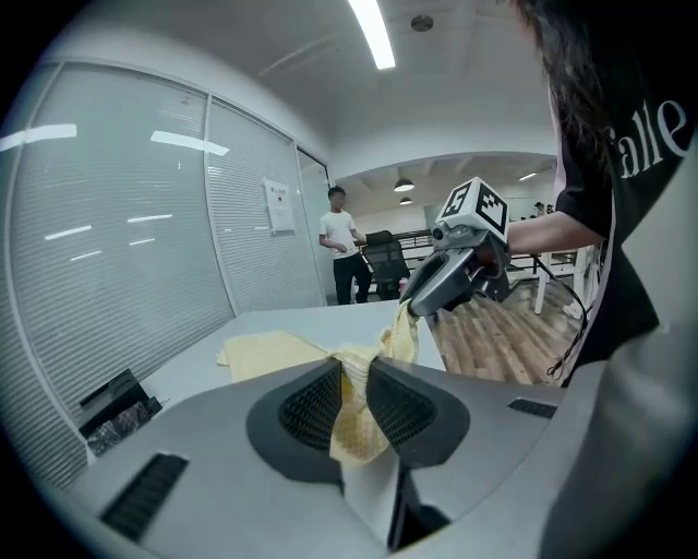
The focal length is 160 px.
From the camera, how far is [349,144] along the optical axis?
2244mm

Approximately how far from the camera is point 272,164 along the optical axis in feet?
4.106

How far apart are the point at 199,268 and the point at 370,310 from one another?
92.3 centimetres

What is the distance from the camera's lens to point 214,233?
0.794m

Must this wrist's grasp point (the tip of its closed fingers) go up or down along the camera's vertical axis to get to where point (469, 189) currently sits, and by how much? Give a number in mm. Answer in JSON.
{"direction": "up", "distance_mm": 170}

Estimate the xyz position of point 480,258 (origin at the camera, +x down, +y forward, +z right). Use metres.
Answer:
(-0.026, 0.171, 0.160)

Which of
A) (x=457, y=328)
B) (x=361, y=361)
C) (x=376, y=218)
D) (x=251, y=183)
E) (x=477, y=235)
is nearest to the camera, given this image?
(x=361, y=361)

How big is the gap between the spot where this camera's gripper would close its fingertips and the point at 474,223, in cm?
19.4

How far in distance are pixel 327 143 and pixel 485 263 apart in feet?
10.272

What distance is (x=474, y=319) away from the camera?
1.515m

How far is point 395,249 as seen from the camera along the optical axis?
1.845m

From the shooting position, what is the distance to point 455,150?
1.807 metres

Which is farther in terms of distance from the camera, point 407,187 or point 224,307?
point 407,187

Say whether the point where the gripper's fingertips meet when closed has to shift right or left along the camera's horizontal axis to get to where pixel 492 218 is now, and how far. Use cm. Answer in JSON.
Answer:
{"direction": "right", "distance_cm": 16.3}

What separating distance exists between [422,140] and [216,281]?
300.4 cm

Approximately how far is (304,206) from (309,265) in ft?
2.186

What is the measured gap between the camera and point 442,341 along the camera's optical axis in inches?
53.47

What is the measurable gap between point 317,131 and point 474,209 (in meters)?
2.934

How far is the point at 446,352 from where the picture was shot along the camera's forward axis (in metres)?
1.209

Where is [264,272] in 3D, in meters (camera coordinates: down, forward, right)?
(-0.053, 1.163, -0.645)

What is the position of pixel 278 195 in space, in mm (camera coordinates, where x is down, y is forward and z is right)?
(-754, 1331, -644)

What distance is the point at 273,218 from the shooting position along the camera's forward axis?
4.152 ft

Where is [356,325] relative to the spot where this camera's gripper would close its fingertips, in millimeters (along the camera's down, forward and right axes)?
(114, 469, 14)

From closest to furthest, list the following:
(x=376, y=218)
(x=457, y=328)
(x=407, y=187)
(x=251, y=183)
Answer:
(x=251, y=183), (x=457, y=328), (x=407, y=187), (x=376, y=218)

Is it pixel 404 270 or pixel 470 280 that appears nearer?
pixel 470 280

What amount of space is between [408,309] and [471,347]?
1.494 metres

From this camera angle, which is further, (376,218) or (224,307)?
(376,218)
